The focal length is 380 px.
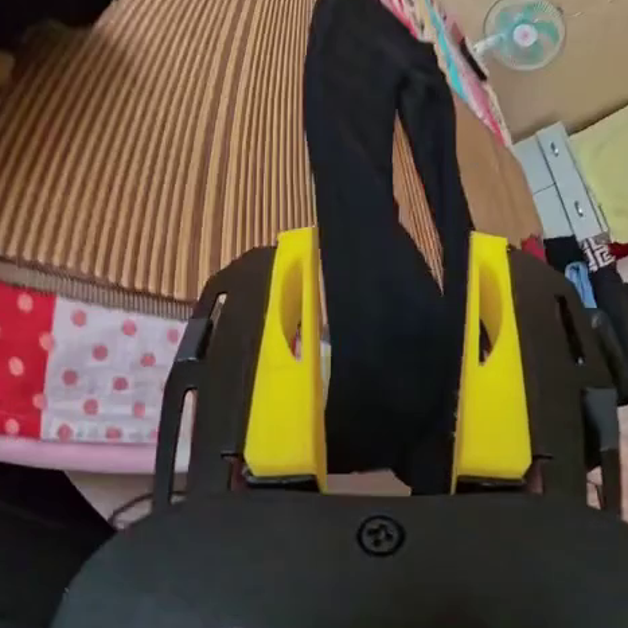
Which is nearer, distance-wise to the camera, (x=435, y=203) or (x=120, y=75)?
(x=120, y=75)

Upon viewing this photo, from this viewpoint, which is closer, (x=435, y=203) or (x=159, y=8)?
(x=159, y=8)

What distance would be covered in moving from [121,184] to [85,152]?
0.111ft

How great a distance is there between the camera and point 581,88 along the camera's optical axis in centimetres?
158.1

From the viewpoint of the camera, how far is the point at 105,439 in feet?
0.744

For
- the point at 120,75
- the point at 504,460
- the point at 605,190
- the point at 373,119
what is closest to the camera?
the point at 504,460

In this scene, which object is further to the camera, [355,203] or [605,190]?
[605,190]

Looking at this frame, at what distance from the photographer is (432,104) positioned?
69.7 cm

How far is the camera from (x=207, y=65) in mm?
310

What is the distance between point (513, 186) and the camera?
1.139m

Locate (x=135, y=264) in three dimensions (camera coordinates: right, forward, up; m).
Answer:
(-0.117, 0.236, 0.028)

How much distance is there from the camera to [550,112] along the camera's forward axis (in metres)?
1.810

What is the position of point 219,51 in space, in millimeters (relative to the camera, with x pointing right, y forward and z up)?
(-109, 325, 256)

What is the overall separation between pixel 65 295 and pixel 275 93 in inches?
12.06

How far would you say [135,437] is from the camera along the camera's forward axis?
0.243m

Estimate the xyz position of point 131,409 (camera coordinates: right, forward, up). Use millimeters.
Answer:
(-120, 237, -64)

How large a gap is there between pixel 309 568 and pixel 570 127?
2.783 m

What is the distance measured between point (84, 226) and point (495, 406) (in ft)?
0.786

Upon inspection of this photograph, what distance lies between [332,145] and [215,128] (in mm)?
153

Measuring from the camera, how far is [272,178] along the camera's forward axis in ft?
1.135

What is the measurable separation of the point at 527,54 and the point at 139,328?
1.725 m

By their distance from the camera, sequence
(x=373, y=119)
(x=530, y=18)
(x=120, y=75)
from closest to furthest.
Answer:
(x=120, y=75) < (x=373, y=119) < (x=530, y=18)

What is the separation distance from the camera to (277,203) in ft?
1.124
